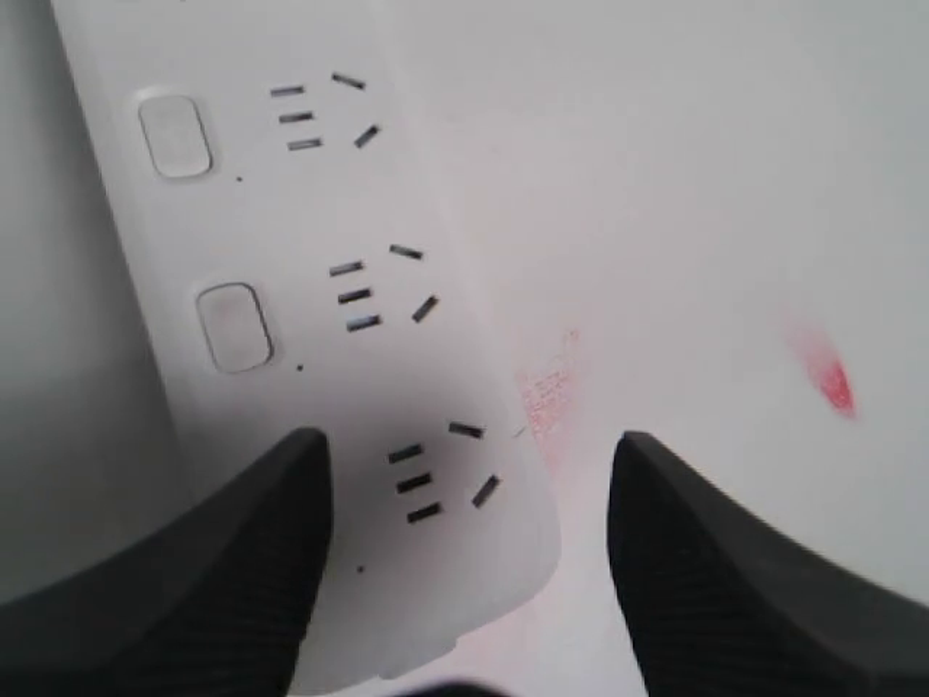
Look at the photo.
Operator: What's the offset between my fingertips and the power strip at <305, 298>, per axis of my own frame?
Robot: 1.3 inches left, then 1.0 inches up, then 1.7 inches forward
